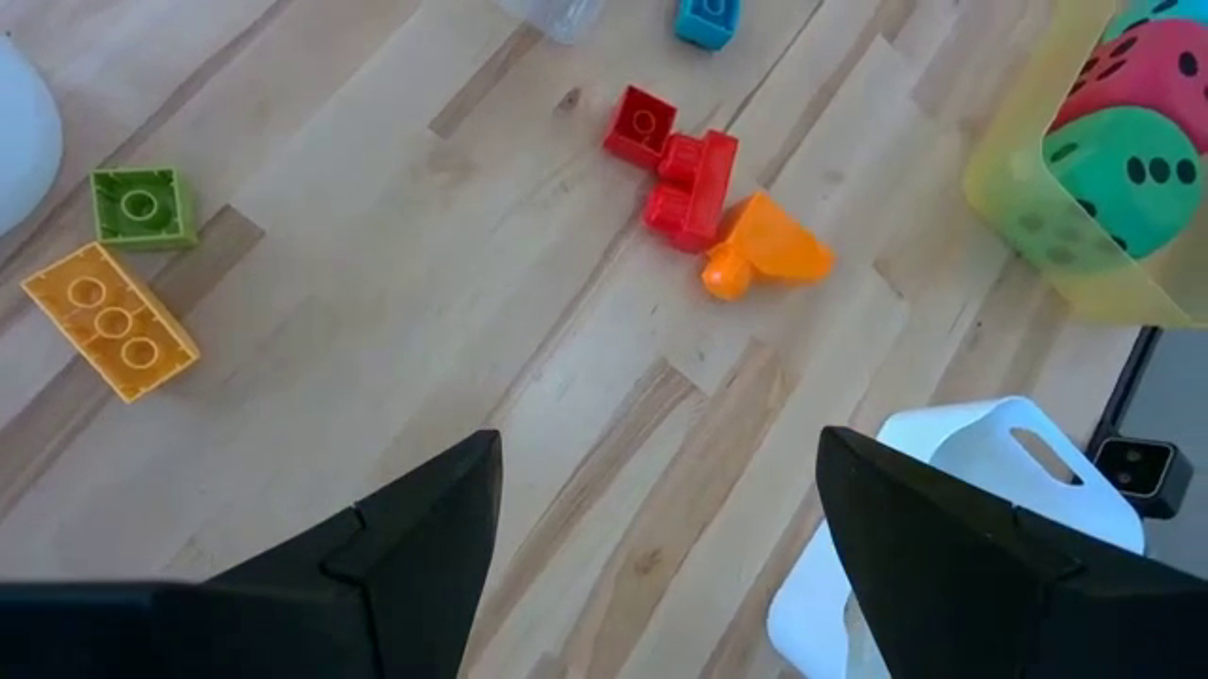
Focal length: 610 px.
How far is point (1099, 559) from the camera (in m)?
0.061
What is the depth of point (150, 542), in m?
0.273
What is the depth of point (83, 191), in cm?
27.5
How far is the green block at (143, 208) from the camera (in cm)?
27.1
